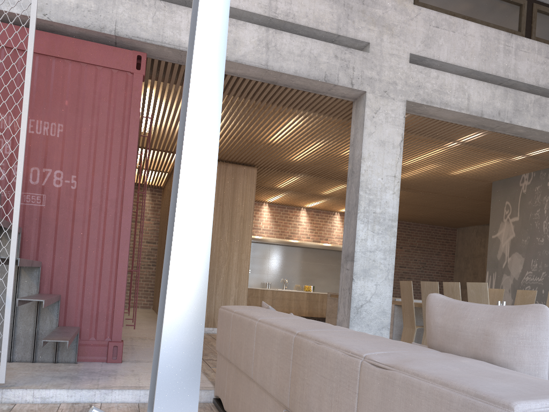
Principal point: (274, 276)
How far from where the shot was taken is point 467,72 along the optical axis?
19.3 ft

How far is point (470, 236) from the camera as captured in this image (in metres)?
14.6

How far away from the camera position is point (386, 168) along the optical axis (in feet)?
17.8

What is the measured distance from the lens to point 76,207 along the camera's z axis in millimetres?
4527

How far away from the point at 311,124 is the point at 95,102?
3.08 meters

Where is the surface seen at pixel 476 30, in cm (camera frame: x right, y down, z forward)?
(249, -303, 580)

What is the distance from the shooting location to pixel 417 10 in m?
5.54

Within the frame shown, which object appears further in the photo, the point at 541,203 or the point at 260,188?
the point at 260,188

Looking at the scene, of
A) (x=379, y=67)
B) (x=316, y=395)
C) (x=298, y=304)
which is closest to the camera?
(x=316, y=395)

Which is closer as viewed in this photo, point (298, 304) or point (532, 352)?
point (532, 352)

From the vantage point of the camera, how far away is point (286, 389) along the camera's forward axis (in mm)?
2152

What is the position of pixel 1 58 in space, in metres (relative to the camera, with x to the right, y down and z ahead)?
(-2.51, -2.01, 4.33)

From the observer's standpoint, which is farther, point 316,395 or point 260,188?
point 260,188

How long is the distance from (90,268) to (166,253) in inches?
154

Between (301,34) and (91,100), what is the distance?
7.94ft

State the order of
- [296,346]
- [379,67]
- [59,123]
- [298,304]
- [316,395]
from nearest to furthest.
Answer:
[316,395], [296,346], [59,123], [379,67], [298,304]

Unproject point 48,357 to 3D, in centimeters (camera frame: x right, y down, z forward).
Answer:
(-210, 75, 436)

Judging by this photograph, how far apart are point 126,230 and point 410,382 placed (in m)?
3.92

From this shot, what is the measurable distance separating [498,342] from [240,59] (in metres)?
4.38

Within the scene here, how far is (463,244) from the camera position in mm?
14860

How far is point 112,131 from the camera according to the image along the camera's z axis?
463 centimetres

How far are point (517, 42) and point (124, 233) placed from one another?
17.8 feet

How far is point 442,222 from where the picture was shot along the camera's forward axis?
14.3 meters
